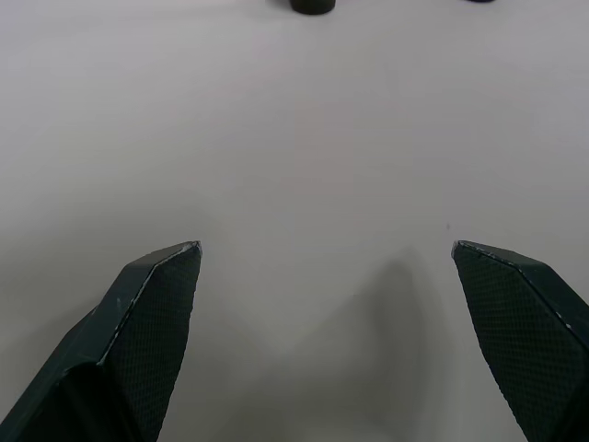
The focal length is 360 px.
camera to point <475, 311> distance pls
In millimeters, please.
roughly 89 mm
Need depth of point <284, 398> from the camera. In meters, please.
roughly 0.095 m
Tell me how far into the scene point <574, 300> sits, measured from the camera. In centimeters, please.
roughly 6.5 cm
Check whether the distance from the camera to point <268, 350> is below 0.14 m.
yes
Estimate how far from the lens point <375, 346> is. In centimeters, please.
roughly 10.4 cm
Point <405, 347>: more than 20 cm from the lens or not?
no
